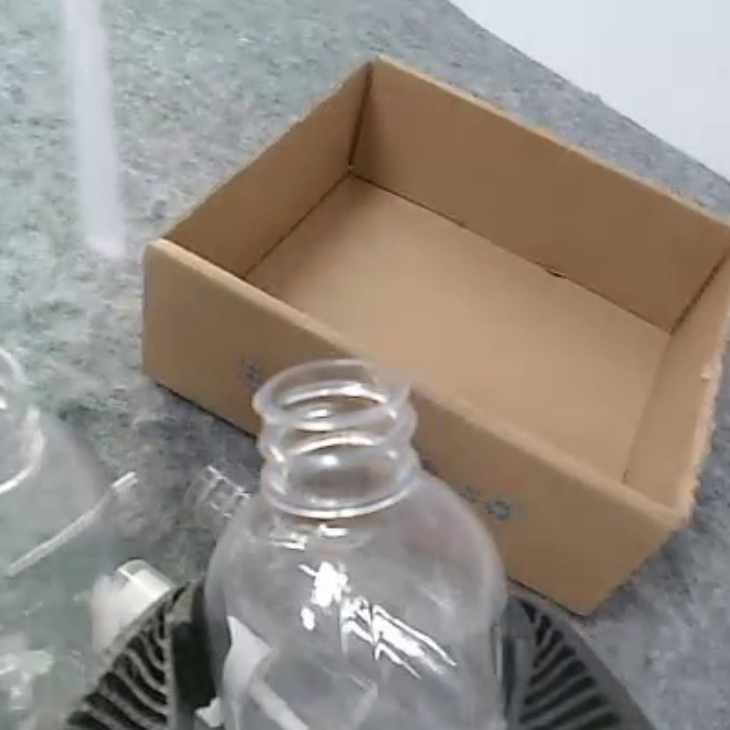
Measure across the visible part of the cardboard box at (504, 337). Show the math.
Physical size ≈ 15.7 cm
Edges: (223, 186), (707, 447)
Size in the image = √((707 − 223)² + (447 − 186)²) = 550 px
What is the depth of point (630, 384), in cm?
30.4
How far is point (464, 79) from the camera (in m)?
0.406
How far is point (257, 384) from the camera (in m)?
0.227
